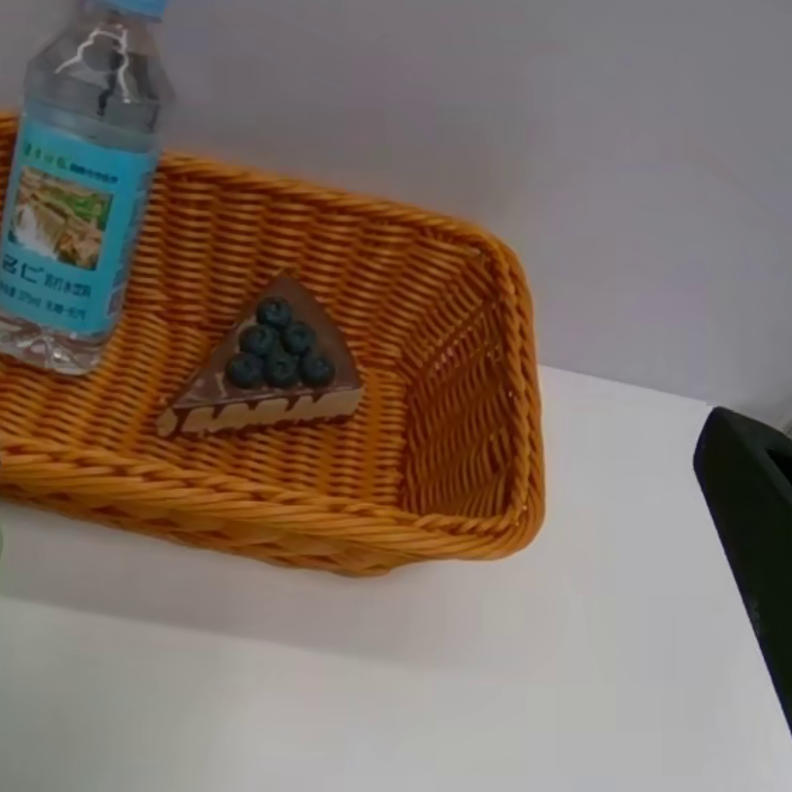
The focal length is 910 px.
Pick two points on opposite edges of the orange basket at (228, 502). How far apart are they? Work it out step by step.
Physical size ≈ 18.6 cm
Opposite edges: (140, 534), (228, 165)
Size in pixels = √((228 - 140)² + (534 - 165)²) = 379 px
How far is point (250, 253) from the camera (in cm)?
46.8
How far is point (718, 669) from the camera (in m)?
0.437
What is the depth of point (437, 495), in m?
0.420
